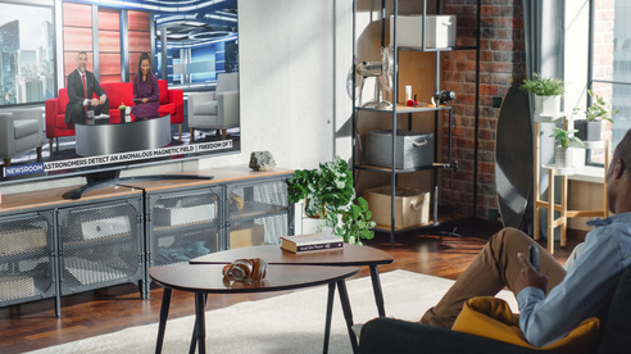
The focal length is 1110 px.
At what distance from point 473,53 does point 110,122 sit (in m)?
2.88

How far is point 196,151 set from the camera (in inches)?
249

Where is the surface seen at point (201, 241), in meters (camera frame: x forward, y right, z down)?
(6.11, -0.62, 0.36)

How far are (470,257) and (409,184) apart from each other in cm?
118

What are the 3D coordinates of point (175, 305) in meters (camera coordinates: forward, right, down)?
(5.68, -0.72, 0.66)

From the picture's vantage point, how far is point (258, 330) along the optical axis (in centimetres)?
514

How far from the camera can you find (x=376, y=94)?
7.41 meters

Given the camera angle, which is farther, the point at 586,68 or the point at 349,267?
the point at 586,68

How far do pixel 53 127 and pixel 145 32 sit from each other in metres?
0.73

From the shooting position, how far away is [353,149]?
7430 mm

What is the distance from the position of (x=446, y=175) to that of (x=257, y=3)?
7.02ft

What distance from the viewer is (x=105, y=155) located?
5.87 metres

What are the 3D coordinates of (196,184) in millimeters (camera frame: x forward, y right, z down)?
(6027, -641, 38)

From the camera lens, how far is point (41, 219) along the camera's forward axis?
17.9ft

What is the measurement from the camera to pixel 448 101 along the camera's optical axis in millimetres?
7386

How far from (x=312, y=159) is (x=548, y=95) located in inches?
61.5

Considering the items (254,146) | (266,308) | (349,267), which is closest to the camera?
(349,267)

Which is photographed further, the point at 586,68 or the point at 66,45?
the point at 586,68

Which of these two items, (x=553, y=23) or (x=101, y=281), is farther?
(x=553, y=23)

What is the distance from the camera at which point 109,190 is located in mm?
5823

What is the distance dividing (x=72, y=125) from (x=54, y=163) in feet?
0.73

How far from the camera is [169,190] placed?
19.3 ft

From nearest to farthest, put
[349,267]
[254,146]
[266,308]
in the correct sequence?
[349,267]
[266,308]
[254,146]
